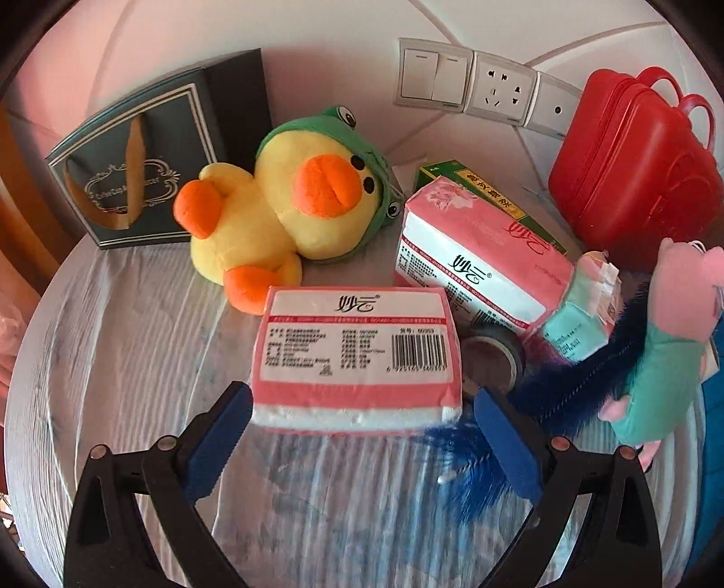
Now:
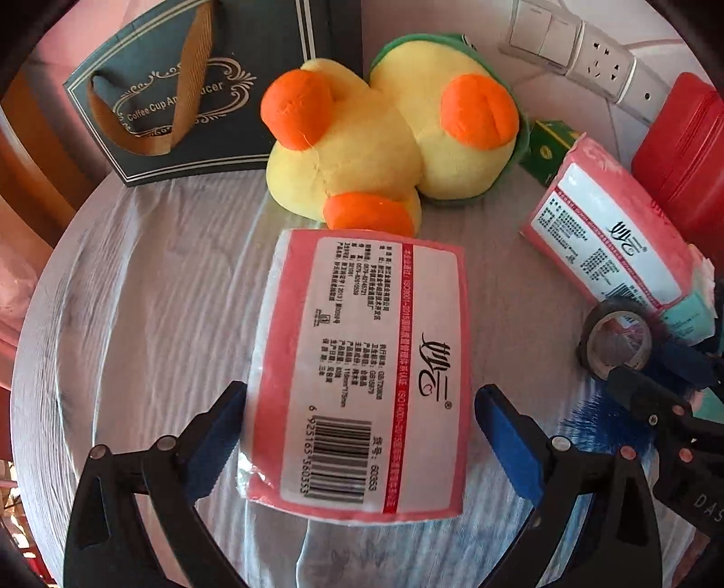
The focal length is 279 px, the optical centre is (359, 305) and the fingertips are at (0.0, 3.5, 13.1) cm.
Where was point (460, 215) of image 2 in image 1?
[343, 268]
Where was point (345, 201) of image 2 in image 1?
[233, 275]
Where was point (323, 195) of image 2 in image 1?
[221, 270]
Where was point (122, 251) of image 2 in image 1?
[98, 305]
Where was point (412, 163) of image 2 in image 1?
[281, 237]
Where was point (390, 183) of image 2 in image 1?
[269, 255]
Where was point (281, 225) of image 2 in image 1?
[206, 289]
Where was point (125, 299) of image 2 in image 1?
[100, 343]
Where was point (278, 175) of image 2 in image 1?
[196, 254]
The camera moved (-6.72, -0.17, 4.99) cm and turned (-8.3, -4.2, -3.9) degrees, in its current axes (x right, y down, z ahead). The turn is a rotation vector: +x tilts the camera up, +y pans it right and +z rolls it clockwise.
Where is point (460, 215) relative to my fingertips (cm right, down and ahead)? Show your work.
Same point in image 1: (343, 268)
Lens distortion: too large to triangulate
Depth by eye ≈ 17.9 cm
Right of the camera ≈ 7.1 cm
Down from the camera ≈ -6.2 cm
From the fingertips = (right, down, depth) − fingertips = (7.1, -6.2, 17.9) − (0.0, 3.5, 13.1) = (7.1, -9.7, 4.8) cm
Is that point where the fingertips would close? no
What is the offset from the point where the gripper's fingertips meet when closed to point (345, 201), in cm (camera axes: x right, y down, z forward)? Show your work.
Same point in image 1: (233, 275)
Lens distortion: too large to triangulate
Depth by eye ≈ 13.7 cm
Right of the camera ≈ -0.7 cm
Down from the camera ≈ -5.4 cm
From the fingertips = (right, down, depth) − fingertips = (-0.7, -5.4, 13.7) − (0.0, 3.5, 13.1) = (-0.7, -8.9, 0.6) cm
Is that point where the fingertips would close? no
